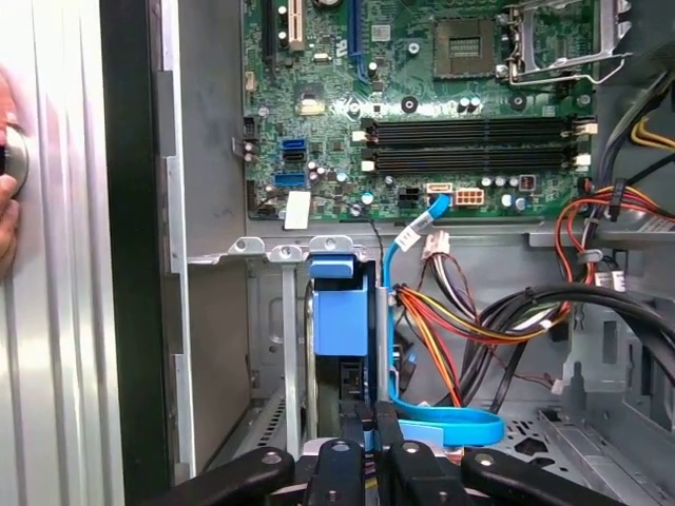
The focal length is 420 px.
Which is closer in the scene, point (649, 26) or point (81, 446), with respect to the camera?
point (649, 26)

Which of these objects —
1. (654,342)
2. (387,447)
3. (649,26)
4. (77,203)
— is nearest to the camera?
(387,447)

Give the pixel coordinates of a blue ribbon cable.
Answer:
(443, 422)

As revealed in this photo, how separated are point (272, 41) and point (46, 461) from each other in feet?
1.292

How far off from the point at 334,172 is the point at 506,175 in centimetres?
12.1

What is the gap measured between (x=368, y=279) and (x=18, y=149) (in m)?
0.330

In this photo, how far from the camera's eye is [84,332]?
34.7 centimetres

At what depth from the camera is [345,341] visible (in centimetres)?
16.8

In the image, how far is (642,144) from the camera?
25.3 cm

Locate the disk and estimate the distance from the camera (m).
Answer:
(340, 316), 0.167 m

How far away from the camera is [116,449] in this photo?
0.353 m

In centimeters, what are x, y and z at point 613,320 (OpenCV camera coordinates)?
(16.9, 3.8, 25.3)

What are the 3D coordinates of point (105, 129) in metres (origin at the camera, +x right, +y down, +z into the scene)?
(-0.086, -0.048, 0.154)

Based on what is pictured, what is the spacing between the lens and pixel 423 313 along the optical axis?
0.258 m

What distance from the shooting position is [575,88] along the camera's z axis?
11.23 inches

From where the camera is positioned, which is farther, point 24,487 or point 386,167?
point 24,487

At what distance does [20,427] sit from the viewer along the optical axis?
0.355m

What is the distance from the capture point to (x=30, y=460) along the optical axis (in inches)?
14.04

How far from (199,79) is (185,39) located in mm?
23
